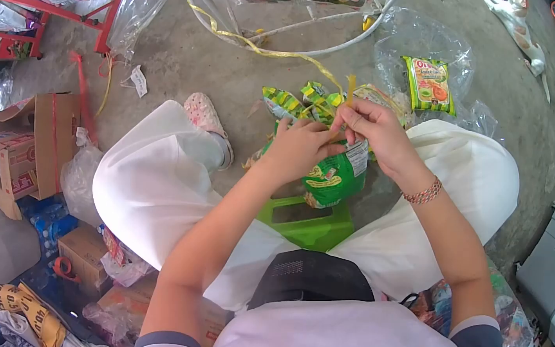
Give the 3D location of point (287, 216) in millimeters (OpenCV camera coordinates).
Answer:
(35, 149, 824)

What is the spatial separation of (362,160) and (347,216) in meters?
0.238

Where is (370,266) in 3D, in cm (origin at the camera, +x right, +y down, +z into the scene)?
(17.2, 16.4, 39.1)

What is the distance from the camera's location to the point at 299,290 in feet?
1.008

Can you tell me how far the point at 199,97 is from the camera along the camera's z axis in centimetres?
69.4

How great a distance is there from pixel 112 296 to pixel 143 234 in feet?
2.251

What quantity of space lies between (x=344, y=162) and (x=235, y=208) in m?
0.201

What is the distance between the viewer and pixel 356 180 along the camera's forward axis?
0.433 meters

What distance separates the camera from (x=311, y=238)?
552mm

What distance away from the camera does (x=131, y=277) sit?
0.749 meters

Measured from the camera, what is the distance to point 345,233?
550mm

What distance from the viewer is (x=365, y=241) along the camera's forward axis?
16.16 inches

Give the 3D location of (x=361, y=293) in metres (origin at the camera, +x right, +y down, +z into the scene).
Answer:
(0.133, 0.180, 0.321)

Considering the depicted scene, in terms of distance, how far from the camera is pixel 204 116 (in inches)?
27.53

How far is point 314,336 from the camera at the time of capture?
0.189 m

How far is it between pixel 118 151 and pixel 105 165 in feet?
0.111
